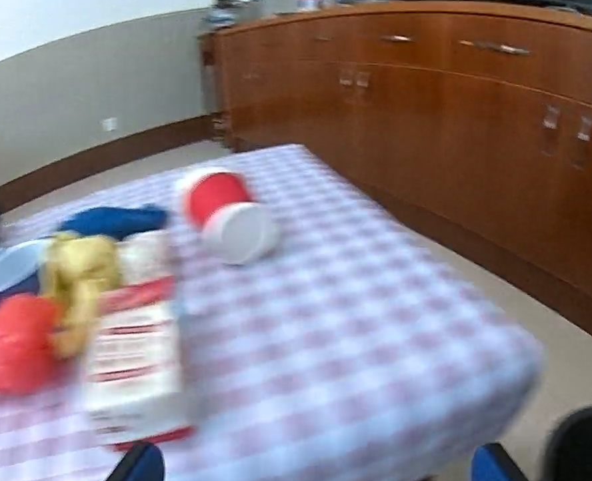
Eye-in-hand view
The distance from the camera to the purple checked cloth seen at (x=325, y=347) is 9.3 in.
The distance from the camera to the blue cloth seen at (x=112, y=221) is 14.6 in.
The distance from the camera to the yellow wrapper seen at (x=82, y=281) is 11.2 in.
The distance from the camera to the crumpled red bag seen at (x=9, y=344) is 7.8 in.
The distance from the camera to the long wooden sideboard seen at (x=492, y=147) is 38.3 in.
The distance from the camera to pixel (x=580, y=86) is 27.7 in.
The scene depth at pixel (x=116, y=106) is 95.3 in.
